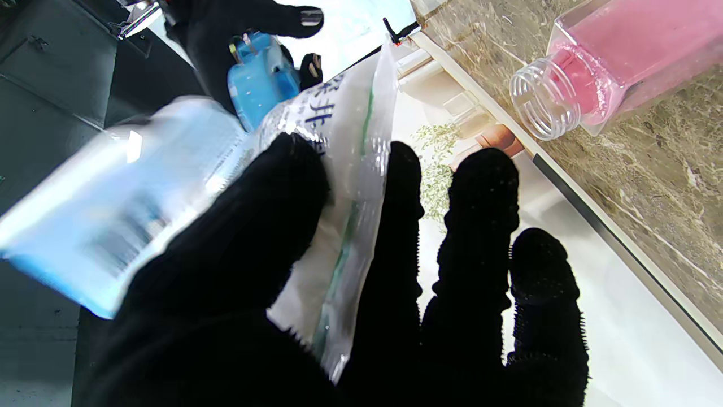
**Question:** Calculate the distance from the point at (47, 65) to the point at (203, 245). I need it in centimeters. Digits only.
**Answer:** 384.6

**Question:** Could you estimate how far the point at (667, 337) is from the camera? I need it in centimeters. Digits only.
**Answer:** 44.6

**Question:** Where along the depth axis is the point at (616, 189), counting from the camera? I need it in centimeters. Digits only.
**Answer:** 40.8

**Question:** I need to know: is the point at (203, 245) nearer the camera than the point at (47, 65) is?
**Answer:** yes

**Question:** Quick sanity check: the point at (125, 59) more than 420 cm out from the camera?
**Answer:** no

**Question:** what depth is the point at (601, 339) at
I need it in centimeters. Digits only.
**Answer:** 48.1

